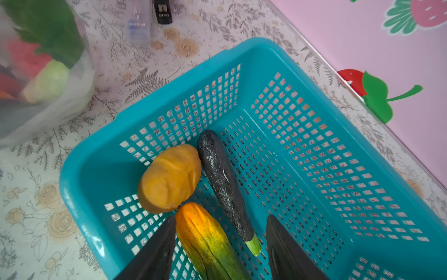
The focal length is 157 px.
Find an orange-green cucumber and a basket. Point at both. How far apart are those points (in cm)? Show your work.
Orange-green cucumber: pixel (207, 241), depth ≈ 18.0 cm
Basket: pixel (278, 52), depth ≈ 19.9 cm
Difference in the image plane ≈ 23.1 cm
Depth difference = 19.9 − 18.0 = 1.9 cm
Straight-line distance = √(difference in the image plane² + depth difference²) = √(23.1² + 1.9²) = 23.2 cm
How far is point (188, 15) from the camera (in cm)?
33.1
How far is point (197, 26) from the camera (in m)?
0.327
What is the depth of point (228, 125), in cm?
27.4
